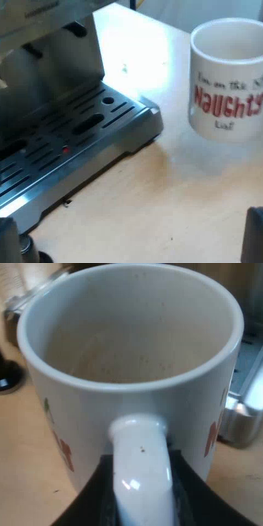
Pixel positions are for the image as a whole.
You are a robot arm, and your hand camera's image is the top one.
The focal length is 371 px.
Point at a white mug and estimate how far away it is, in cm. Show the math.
Pixel: (234, 80)
Endpoints: (249, 19), (249, 138)
Size in the image = 138 - 19 = 119 px
Actual size ≈ 11.8 cm
Distance from the camera = focal length × actual size / size in the image = 371 × 11.8 / 119 = 36.8 cm
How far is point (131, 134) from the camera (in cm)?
52.5
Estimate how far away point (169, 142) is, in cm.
57.5
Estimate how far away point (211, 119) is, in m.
0.380
